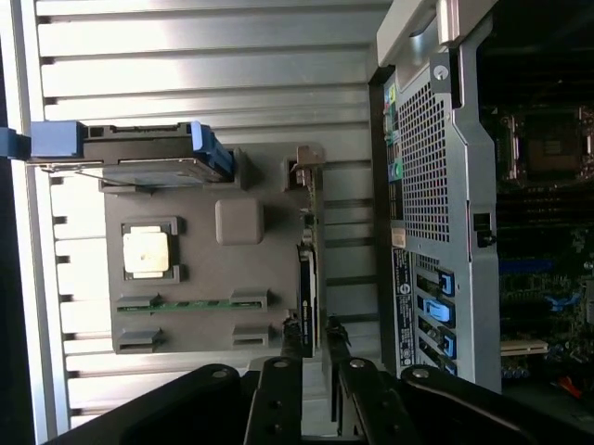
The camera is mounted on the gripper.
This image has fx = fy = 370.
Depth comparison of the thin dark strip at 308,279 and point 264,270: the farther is point 264,270.
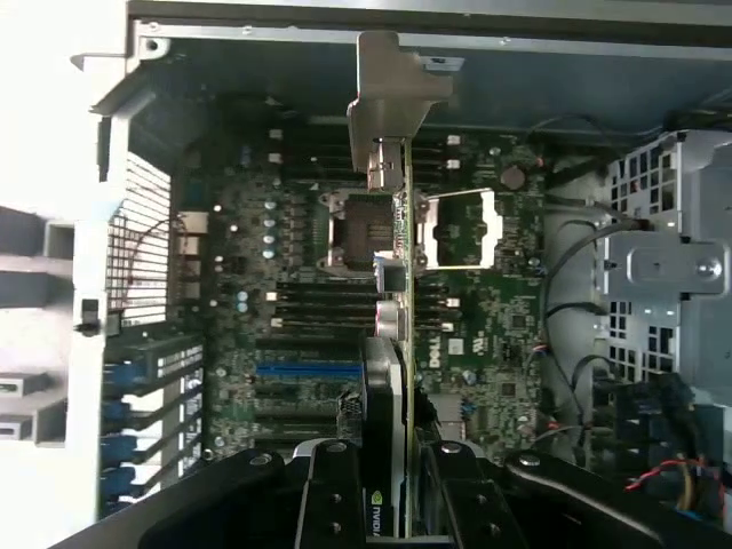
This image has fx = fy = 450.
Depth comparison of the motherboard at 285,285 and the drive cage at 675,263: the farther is the motherboard.
